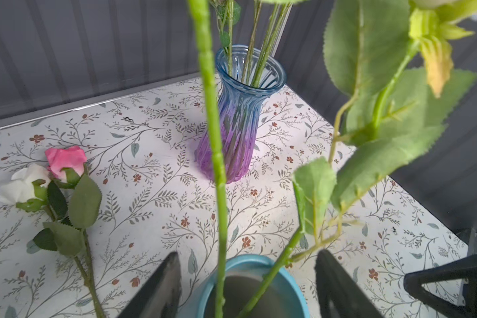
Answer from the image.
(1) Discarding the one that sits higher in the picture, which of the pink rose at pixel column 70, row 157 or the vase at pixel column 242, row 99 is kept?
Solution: the pink rose
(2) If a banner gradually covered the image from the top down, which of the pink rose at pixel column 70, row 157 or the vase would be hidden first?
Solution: the vase
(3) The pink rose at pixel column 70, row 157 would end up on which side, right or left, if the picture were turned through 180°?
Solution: right
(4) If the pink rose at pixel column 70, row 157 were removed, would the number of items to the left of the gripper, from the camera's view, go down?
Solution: yes
